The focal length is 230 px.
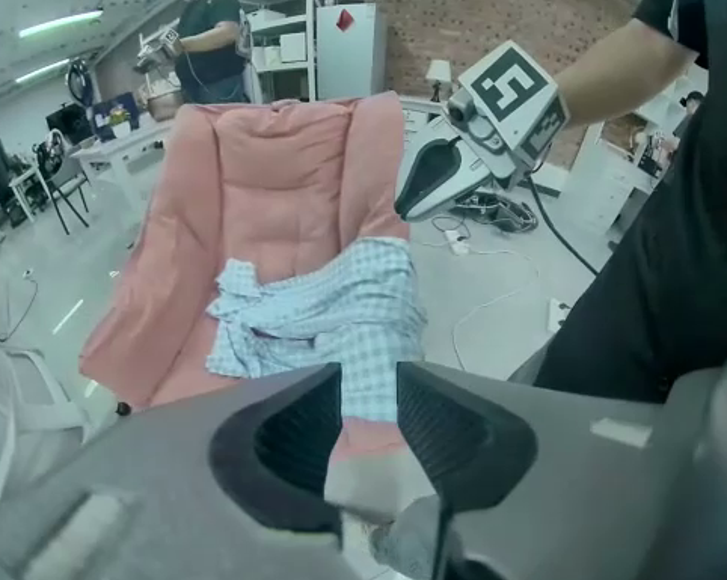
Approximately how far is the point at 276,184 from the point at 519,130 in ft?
1.89

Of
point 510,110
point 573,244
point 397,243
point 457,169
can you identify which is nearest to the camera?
point 510,110

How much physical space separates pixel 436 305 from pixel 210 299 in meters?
0.95

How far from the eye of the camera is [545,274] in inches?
48.85

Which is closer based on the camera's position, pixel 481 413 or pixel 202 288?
pixel 481 413

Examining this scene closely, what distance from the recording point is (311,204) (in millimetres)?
561

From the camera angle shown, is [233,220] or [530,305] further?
[530,305]

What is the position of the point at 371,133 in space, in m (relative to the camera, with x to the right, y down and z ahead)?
(0.020, -0.364, 0.449)

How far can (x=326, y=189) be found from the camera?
1.799ft

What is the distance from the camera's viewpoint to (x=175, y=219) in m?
0.43

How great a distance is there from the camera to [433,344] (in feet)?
3.17

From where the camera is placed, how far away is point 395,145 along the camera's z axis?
0.43 m

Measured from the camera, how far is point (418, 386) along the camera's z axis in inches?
3.78

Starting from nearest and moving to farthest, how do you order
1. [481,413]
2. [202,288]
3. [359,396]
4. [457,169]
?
1. [481,413]
2. [457,169]
3. [359,396]
4. [202,288]

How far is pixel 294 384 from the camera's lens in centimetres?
8.9

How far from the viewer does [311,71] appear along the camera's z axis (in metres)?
1.40

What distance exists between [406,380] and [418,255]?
1272 mm

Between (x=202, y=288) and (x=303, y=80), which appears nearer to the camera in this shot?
(x=202, y=288)

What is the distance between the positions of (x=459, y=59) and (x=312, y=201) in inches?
94.39

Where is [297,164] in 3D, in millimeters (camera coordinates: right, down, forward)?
(-171, -319, 513)

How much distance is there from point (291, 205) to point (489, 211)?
1521 mm

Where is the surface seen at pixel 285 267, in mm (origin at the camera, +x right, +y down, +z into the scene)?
(-212, -59, 597)

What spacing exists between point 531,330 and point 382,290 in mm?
1043
